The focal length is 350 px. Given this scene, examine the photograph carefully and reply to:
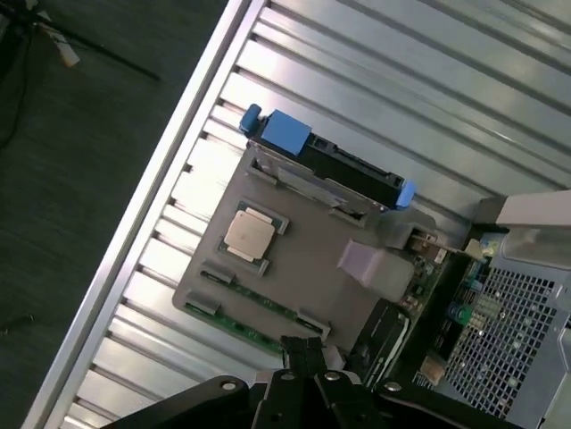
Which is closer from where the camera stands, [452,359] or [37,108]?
[452,359]

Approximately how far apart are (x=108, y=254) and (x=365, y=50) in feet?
1.172

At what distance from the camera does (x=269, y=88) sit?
383 mm

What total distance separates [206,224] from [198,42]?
1080mm

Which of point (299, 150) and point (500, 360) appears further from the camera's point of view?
point (500, 360)

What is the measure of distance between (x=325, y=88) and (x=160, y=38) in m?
1.098

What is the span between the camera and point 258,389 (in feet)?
0.346

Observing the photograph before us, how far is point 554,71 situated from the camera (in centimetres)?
38.0

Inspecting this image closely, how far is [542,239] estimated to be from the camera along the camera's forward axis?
11.52 inches

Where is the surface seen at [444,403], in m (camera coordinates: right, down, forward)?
(0.043, 0.049, 0.092)

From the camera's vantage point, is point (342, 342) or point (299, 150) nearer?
point (299, 150)

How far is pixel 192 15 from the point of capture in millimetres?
1235

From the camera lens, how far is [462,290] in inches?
13.80

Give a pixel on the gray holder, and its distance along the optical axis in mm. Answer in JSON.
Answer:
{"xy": [303, 259], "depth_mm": 370}

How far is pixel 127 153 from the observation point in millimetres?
1221

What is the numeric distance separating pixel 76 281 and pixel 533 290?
1328mm

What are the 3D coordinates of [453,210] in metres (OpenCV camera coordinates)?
(0.183, -0.009, 0.379)

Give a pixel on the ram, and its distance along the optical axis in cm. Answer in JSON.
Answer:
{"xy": [252, 317], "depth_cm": 37.0}

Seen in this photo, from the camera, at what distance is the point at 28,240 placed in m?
1.221
